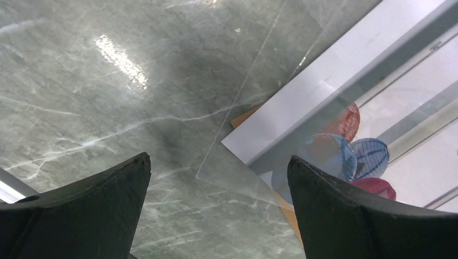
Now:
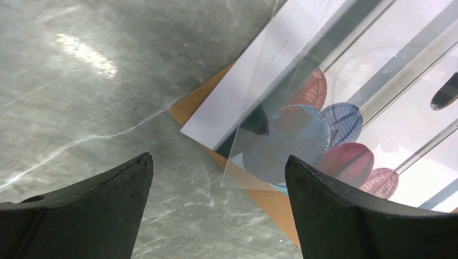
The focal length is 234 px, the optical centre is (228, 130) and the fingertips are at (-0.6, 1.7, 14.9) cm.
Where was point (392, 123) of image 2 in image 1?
[419, 165]
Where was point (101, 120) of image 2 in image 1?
[182, 102]
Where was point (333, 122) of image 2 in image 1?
[361, 155]
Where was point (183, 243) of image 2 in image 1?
[215, 242]
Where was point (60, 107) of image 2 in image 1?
[152, 84]
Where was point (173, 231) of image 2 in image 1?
[210, 227]
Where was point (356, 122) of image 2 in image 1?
[383, 158]
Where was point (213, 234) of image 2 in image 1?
[246, 238]
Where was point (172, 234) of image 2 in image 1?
[207, 230]
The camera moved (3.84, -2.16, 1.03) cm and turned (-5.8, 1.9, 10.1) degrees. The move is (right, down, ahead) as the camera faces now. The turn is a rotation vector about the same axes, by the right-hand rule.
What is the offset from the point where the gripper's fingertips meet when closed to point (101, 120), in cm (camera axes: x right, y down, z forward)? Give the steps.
In image 1: (182, 102)
Lens distortion: small
Without the rotation = (182, 102) rotated by (5.8, -1.9, -10.1) degrees = (167, 87)
Shift in x = 167 − 101 = 66 px
Pixels from centre = 167 − 228 = -61 px
Depth = (focal length × move right − pixels from centre × move ahead) / shift = (234 × 3.84 − (-61) × 1.03) / 66 = (898.56 − (-62.83)) / 66 = 961.39 / 66 = 14.6 cm
Right of the camera = (x − centre x) × depth / focal length = (101 − 228) × 14.6 / 234 = -7.9 cm
Down from the camera = (y − centre y) × depth / focal length = (120 − 130) × 14.6 / 234 = -0.6 cm
From the fingertips = (right, down, depth) − fingertips = (-7.9, -0.6, 14.6) − (-0.6, 1.7, 14.9) = (-7.3, -2.3, -0.3) cm
Is that point where the fingertips would close? no
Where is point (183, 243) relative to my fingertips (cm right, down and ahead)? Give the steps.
In image 1: (215, 242)
Lens distortion: small
Without the rotation = (215, 242) rotated by (5.8, -1.9, -10.1) degrees = (225, 216)
Shift in x = 225 − 183 = 42 px
Pixels from centre = 225 − 228 = -3 px
Depth = (focal length × move right − pixels from centre × move ahead) / shift = (234 × 3.84 − (-3) × 1.03) / 42 = (898.56 − (-3.09)) / 42 = 901.65 / 42 = 21.5 cm
Right of the camera = (x − centre x) × depth / focal length = (183 − 228) × 21.5 / 234 = -4.1 cm
Down from the camera = (y − centre y) × depth / focal length = (243 − 130) × 21.5 / 234 = 10.4 cm
From the fingertips = (right, down, depth) − fingertips = (-4.1, 10.4, 21.5) − (-0.6, 1.7, 14.9) = (-3.5, 8.7, 6.6) cm
Is that point where the fingertips would close? no
